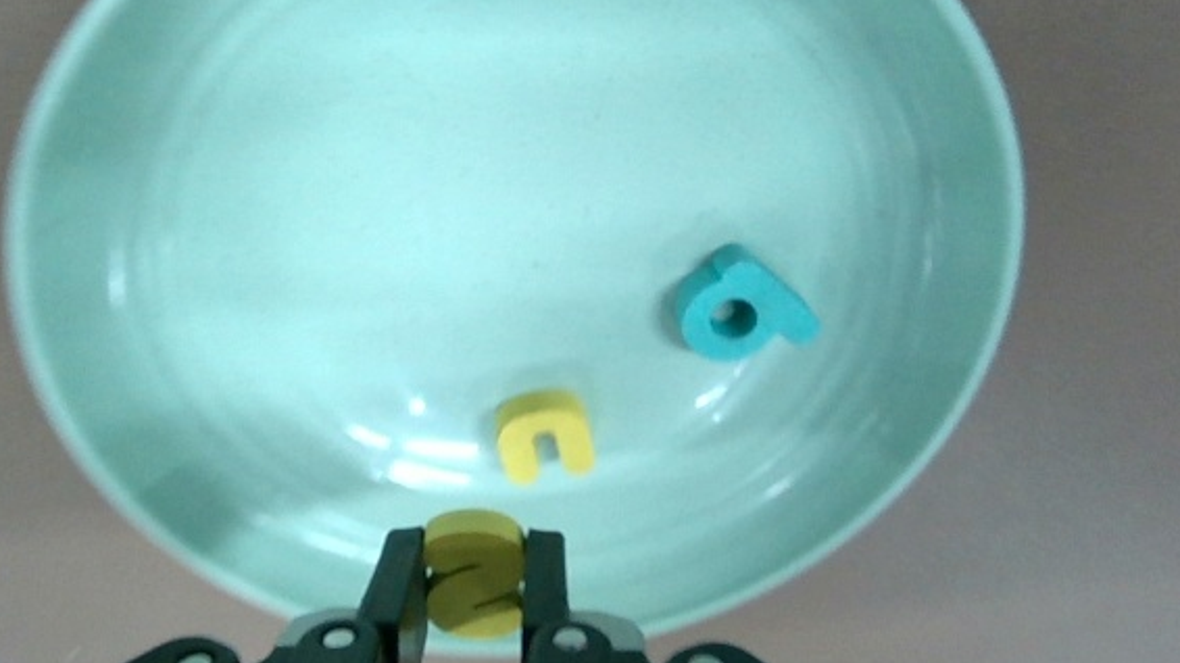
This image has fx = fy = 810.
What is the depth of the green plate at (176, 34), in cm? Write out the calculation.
Real size ≈ 18.6 cm
Edges: (8, 185), (1020, 237)
Size in the image = √((1020 - 8)² + (237 - 185)²) = 1013 px
Distance = focal length · real size / size in the image = 810 · 18.6 / 1013 = 14.9 cm
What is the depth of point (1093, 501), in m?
0.239
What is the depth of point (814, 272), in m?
0.183
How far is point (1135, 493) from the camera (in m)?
0.238
